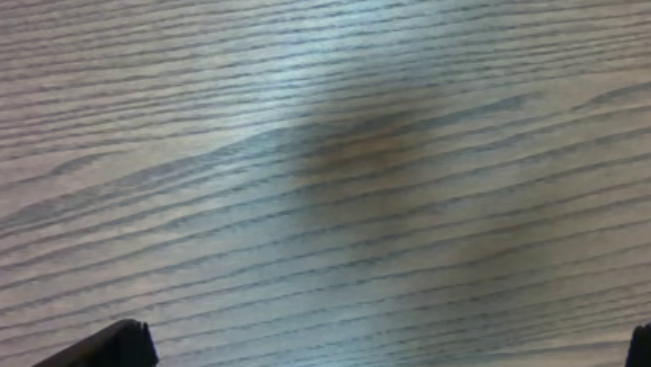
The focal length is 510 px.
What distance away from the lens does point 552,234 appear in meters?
0.224

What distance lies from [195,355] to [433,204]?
0.133 metres

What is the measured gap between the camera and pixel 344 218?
0.761 ft

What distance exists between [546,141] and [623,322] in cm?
9.7

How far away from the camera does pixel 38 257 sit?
249 mm

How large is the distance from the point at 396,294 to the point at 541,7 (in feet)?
0.472

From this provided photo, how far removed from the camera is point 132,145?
0.770 feet

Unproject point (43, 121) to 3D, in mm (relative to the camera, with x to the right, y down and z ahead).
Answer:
(-122, -27, 236)

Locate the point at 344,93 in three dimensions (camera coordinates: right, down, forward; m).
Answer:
(0.009, -0.039, 0.221)

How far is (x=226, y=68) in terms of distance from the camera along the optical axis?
224 millimetres

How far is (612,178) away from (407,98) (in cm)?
10.1

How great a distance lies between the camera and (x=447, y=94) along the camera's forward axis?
217 millimetres

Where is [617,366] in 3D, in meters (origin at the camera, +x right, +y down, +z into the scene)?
(0.142, 0.089, 0.234)

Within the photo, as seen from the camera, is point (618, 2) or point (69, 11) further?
point (69, 11)

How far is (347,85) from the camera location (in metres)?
0.220

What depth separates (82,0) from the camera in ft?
0.736

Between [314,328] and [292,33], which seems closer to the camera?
[292,33]

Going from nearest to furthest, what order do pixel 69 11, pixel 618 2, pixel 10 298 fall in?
pixel 618 2, pixel 69 11, pixel 10 298

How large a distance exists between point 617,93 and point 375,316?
0.490 feet

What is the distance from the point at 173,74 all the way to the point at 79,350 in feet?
0.535

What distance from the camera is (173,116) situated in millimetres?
230

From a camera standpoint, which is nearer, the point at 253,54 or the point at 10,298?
the point at 253,54

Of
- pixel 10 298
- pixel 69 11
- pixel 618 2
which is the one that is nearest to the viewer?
pixel 618 2
